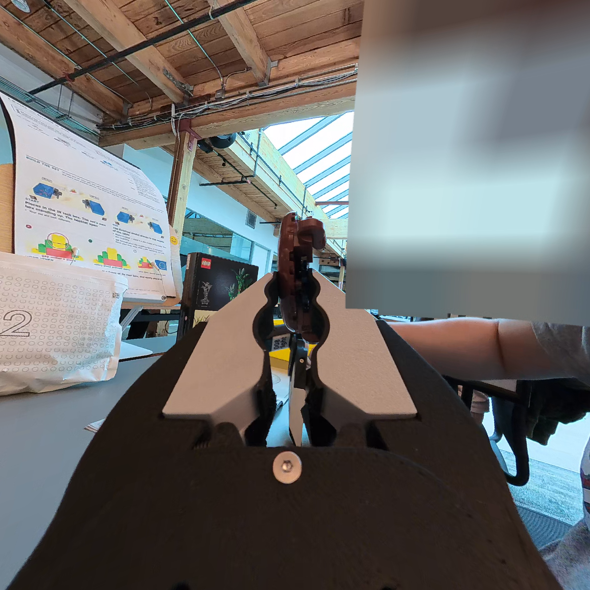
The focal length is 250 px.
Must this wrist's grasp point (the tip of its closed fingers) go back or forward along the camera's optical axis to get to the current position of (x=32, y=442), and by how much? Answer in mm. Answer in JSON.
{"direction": "forward", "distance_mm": 97}

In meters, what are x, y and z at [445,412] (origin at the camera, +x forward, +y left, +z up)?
(0.064, -0.039, -0.030)

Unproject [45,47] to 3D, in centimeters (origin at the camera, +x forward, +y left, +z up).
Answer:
(289.2, 291.4, 289.2)

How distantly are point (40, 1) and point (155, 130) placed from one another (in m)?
1.317

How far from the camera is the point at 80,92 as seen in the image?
3265mm

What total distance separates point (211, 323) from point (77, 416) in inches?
13.48

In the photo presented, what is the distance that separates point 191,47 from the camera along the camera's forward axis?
271.7 centimetres

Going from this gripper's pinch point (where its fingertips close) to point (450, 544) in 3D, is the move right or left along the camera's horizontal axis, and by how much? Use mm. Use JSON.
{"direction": "right", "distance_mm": 26}

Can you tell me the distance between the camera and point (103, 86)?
3430mm

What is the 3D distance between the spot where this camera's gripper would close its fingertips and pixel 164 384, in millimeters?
98

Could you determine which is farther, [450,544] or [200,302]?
[200,302]

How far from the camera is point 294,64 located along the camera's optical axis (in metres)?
2.638

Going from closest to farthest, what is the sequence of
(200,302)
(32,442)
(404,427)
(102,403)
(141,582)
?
(141,582), (404,427), (32,442), (102,403), (200,302)

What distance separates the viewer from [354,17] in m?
2.229

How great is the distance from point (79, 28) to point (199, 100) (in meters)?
1.284

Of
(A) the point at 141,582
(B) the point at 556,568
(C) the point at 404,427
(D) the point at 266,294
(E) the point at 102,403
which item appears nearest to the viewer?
(A) the point at 141,582

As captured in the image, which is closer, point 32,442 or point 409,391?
point 409,391

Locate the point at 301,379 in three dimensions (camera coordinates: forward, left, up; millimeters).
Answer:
(320, -8, -110)

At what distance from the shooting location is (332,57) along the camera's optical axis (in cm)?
247.6

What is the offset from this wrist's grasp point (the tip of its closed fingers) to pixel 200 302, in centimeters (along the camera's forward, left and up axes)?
(46.8, 23.7, -3.3)

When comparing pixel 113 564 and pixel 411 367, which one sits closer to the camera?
pixel 113 564

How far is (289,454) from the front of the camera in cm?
5.3

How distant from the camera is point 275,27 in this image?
240.5 centimetres

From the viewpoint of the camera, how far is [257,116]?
2823mm

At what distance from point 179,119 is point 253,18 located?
1.486 metres

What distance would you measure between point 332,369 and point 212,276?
0.610m

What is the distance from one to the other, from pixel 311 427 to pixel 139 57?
154.11 inches
